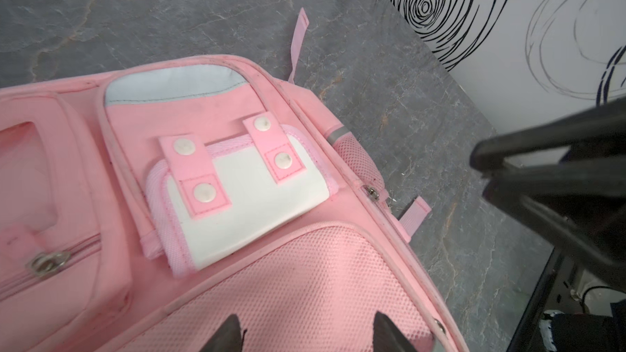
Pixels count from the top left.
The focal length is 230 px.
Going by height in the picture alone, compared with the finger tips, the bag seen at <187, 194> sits higher.
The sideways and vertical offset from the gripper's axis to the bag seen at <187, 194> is 2.9 inches to the left and 0.9 inches up.
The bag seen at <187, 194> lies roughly 3.9 inches from the fingertips.
